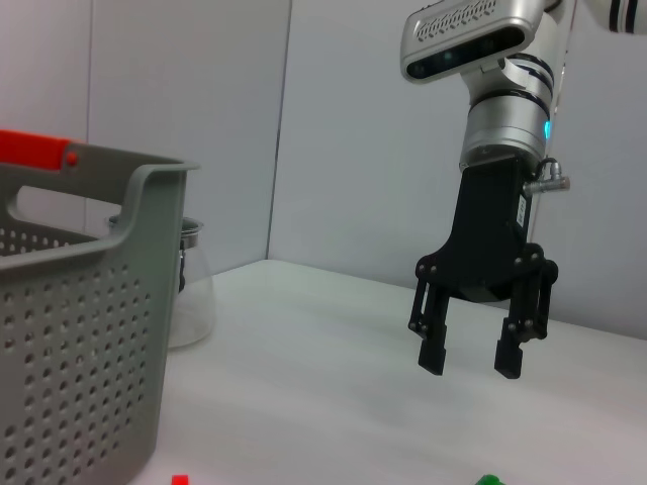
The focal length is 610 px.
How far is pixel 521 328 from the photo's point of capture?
1.281 feet

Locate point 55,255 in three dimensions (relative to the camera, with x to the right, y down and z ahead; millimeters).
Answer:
(-112, 4, 265)

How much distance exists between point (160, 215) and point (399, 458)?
0.800 ft

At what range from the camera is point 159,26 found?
0.69 meters

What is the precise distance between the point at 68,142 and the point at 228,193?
0.45m

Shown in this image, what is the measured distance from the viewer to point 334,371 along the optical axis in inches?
22.82

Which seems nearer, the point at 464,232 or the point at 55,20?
the point at 464,232

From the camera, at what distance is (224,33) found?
2.647 ft

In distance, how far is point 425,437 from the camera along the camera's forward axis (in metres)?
0.48

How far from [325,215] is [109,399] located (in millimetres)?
665

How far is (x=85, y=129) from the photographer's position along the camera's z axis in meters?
0.62

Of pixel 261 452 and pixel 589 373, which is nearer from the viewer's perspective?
pixel 261 452

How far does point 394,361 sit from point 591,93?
1.540 ft

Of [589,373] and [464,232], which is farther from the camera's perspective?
[589,373]

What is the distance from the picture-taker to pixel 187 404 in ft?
1.59

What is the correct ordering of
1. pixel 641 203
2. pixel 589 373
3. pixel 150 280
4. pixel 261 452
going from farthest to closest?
pixel 641 203 → pixel 589 373 → pixel 261 452 → pixel 150 280

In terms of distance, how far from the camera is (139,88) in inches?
26.69

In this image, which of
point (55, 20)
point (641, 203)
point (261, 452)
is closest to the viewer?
point (261, 452)

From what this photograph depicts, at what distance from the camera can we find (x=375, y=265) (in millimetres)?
950

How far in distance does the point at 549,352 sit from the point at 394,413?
284 millimetres

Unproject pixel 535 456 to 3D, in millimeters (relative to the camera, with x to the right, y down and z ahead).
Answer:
(164, 158, 467)

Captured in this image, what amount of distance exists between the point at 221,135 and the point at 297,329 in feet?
1.01

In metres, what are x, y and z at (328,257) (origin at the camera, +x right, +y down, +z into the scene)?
(0.017, 0.017, 0.976)
